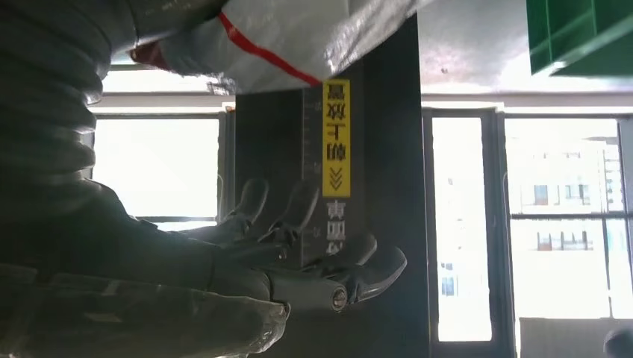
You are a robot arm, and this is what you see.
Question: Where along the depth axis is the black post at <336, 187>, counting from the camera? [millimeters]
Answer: Approx. 254 millimeters.

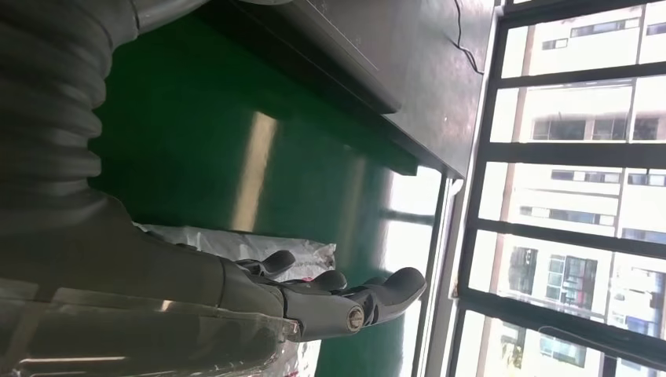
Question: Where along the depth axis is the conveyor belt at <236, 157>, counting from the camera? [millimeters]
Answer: Approx. 324 millimeters.

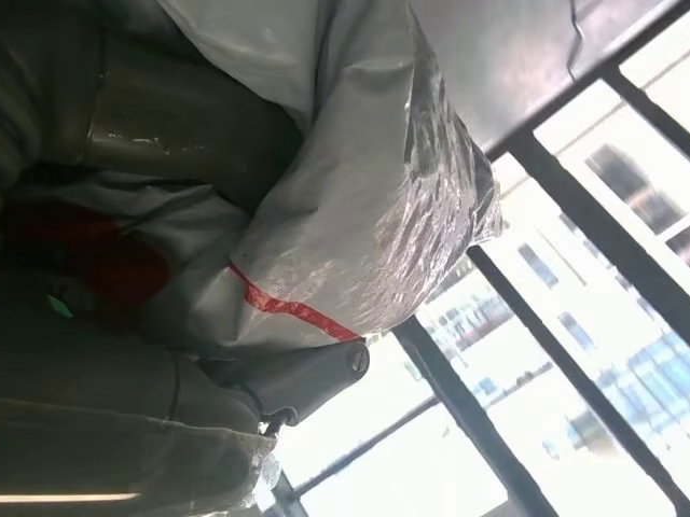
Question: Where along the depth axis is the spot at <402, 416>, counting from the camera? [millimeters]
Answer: Approx. 2574 millimeters.

